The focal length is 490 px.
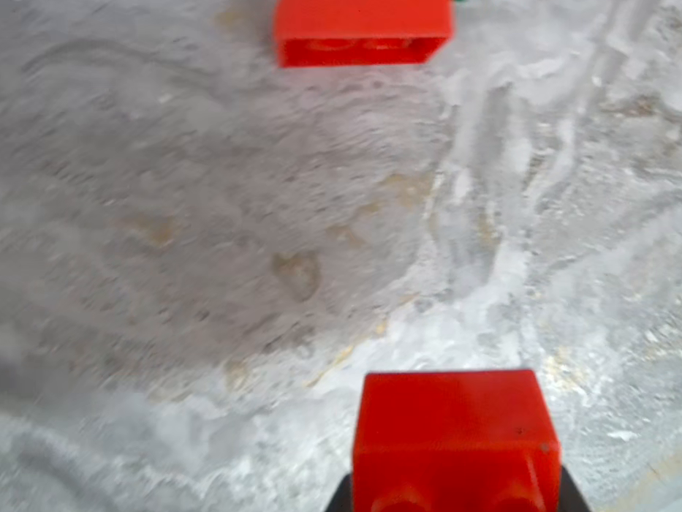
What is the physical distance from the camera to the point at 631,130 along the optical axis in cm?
16.5

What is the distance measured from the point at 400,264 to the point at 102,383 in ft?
0.292

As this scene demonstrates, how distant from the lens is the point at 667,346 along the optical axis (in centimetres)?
17.6

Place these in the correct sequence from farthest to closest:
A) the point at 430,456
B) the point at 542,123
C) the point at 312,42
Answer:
the point at 542,123 > the point at 312,42 > the point at 430,456

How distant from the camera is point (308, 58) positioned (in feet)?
0.494

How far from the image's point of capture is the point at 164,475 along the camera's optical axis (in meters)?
0.164

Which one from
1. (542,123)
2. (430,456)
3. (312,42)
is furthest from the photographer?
(542,123)

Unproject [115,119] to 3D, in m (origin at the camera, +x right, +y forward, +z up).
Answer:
(-0.060, 0.152, 0.036)

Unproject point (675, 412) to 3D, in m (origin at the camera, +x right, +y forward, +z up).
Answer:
(0.135, 0.180, -0.060)

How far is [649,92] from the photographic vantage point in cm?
16.4

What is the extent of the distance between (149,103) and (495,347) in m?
0.130

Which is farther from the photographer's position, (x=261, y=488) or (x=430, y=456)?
(x=261, y=488)

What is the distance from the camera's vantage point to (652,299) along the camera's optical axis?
0.174 metres

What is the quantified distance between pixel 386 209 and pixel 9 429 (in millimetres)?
115

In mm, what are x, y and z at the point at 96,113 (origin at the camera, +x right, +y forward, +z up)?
(-65, 152, 38)

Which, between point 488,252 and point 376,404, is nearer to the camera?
point 376,404

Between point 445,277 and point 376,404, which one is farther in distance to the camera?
point 445,277

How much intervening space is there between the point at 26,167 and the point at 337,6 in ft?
0.303

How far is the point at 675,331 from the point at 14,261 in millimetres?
220

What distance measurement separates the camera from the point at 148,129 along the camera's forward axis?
15.3cm

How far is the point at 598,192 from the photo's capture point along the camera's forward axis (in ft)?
0.547

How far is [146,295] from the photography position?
15.8 centimetres

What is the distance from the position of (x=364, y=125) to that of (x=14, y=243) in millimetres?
98
